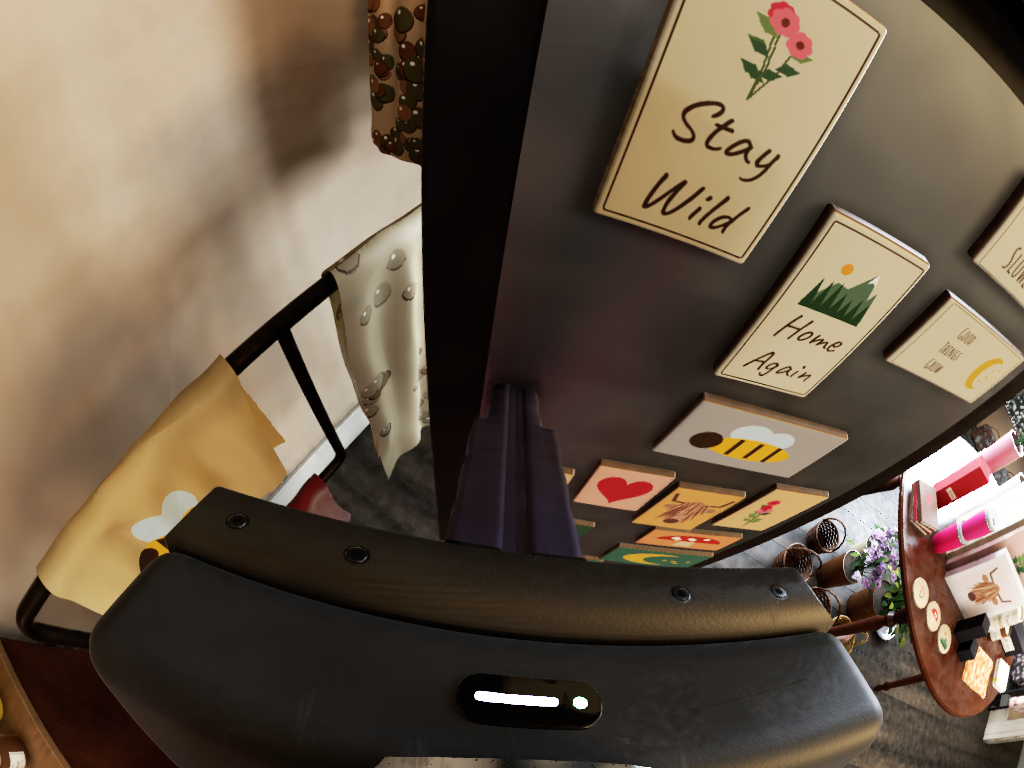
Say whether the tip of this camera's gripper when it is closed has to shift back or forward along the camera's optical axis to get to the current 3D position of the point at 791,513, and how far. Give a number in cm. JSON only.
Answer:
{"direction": "forward", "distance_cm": 6.9}

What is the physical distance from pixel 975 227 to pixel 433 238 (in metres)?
0.191

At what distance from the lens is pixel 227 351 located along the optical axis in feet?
2.806

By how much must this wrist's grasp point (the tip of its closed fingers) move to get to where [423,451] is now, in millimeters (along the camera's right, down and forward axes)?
(-347, 253, 1461)

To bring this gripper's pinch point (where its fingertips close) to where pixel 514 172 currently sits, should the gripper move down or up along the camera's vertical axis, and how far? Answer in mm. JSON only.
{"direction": "up", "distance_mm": 72}

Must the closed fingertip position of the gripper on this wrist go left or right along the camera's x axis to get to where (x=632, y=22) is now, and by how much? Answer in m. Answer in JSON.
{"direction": "right", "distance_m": 0.028}

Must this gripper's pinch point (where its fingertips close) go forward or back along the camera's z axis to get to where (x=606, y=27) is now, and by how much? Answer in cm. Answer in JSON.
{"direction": "back", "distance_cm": 13.4}

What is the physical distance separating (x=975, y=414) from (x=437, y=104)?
0.309 metres

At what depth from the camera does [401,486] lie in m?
1.580

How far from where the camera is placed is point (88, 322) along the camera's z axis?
49.0 centimetres

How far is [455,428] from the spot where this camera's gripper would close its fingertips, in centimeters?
5.7

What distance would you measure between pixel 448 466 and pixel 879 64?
31.4 centimetres

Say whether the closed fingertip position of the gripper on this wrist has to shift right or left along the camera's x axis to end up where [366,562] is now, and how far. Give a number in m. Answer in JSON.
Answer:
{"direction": "left", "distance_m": 0.024}

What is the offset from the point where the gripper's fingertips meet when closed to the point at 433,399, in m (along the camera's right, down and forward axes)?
(-0.041, -0.004, 0.021)

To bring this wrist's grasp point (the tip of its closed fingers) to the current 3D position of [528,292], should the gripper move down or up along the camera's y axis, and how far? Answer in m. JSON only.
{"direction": "up", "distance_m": 0.044}

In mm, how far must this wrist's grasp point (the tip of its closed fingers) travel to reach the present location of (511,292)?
71

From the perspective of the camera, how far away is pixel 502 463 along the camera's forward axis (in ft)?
0.424

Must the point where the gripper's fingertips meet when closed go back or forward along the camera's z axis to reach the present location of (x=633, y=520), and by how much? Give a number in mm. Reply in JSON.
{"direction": "forward", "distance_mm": 119}

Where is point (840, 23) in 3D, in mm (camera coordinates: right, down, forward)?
(73, -80, 52)

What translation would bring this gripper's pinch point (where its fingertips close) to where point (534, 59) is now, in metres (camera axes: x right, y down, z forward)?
(0.006, -0.091, -0.123)
